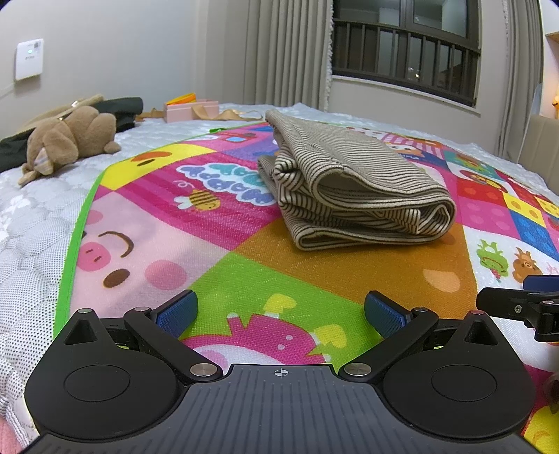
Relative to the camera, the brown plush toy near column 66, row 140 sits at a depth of 34.7 centimeters.
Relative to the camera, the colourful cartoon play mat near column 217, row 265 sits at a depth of 18.2 centimeters.
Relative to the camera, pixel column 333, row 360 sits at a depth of 12.0 centimeters.
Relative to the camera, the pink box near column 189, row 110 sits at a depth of 82.2 centimeters.
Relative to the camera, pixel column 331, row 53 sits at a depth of 170.5 centimeters.
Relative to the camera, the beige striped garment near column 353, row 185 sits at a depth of 17.9 centimeters.
